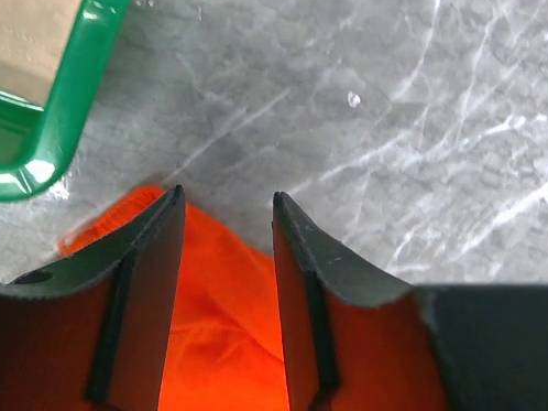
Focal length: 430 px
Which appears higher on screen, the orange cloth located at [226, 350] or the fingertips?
the fingertips

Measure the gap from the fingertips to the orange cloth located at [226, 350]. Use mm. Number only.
96

